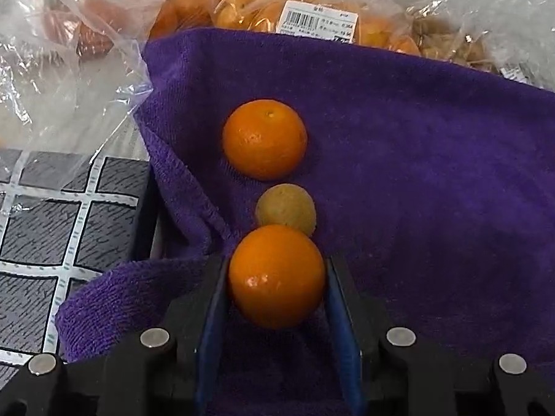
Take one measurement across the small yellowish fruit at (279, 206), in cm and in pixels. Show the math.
True size ≈ 2.4 cm
Opposite edges: (257, 201), (316, 214)
Size in pixels = √((316 - 257)² + (214 - 201)²) = 60 px
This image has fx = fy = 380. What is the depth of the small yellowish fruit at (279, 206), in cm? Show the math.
Depth = focal length × true size / size in pixels = 380 × 2.4 / 60 = 15.2 cm
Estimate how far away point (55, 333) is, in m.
0.113
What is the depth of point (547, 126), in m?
0.247
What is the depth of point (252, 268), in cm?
10.2
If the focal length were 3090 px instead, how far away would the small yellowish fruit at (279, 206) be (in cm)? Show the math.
Depth = focal length × true size / size in pixels = 3090 × 2.4 / 60 = 123.6 cm
